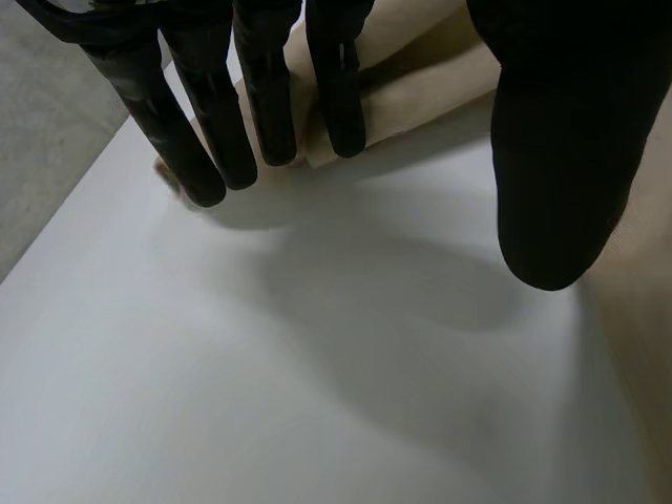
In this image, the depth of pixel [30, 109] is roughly 0.44 metres.
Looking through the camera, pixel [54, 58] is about 0.45 metres away.
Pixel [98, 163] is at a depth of 0.48 metres.
